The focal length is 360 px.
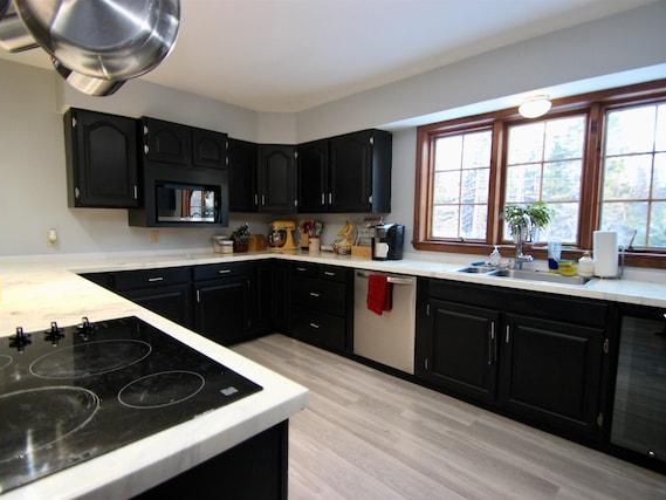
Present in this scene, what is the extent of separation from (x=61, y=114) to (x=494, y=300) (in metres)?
3.71

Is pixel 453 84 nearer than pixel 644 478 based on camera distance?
No

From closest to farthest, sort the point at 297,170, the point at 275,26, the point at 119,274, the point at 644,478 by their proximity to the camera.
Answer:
1. the point at 644,478
2. the point at 275,26
3. the point at 119,274
4. the point at 297,170

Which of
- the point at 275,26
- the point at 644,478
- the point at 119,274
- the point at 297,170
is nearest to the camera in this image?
the point at 644,478

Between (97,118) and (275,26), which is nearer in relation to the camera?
(275,26)

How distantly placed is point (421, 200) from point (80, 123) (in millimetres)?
2927

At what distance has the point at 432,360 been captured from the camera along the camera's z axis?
8.62 feet

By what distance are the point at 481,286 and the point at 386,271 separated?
0.73 metres

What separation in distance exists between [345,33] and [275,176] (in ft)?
6.16

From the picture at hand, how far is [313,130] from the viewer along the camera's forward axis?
153 inches

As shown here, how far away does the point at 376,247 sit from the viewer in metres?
3.19

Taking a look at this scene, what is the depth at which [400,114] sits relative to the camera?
10.2ft

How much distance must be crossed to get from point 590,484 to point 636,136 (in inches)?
82.9

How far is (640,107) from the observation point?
2332 millimetres

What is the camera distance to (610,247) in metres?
2.22

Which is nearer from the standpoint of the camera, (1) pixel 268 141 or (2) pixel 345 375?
(2) pixel 345 375

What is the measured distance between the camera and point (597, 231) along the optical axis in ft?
7.77

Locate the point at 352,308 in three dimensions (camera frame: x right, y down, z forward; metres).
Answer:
(0.17, 0.52, 3.14)

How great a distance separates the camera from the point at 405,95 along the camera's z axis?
3067 millimetres

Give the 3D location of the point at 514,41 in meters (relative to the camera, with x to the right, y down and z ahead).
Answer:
(1.23, -1.41, 2.43)

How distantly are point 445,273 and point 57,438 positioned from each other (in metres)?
2.30

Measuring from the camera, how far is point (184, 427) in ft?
2.05

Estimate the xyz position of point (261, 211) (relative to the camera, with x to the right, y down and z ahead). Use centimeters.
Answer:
(-80, -43, 397)
